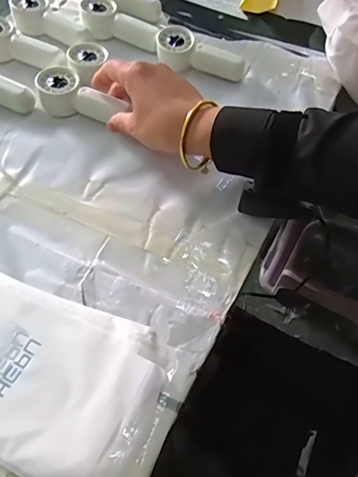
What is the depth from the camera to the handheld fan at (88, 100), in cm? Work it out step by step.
Edge pixels: (35, 77), (109, 119)
Actual span parallel to the image plane ≈ 9.6 cm
Apparent span = sqrt((109 - 35)^2 + (119 - 77)^2) = 85 px
Focal length ≈ 430 px
Distance = focal length * actual span / apparent span = 430 * 9.6 / 85 = 48.6 cm
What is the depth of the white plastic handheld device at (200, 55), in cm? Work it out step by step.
Edge pixels: (156, 35), (241, 80)
Actual span parallel to the image plane ≈ 11.9 cm
Apparent span = sqrt((241 - 156)^2 + (80 - 35)^2) = 96 px
Distance = focal length * actual span / apparent span = 430 * 11.9 / 96 = 53.3 cm
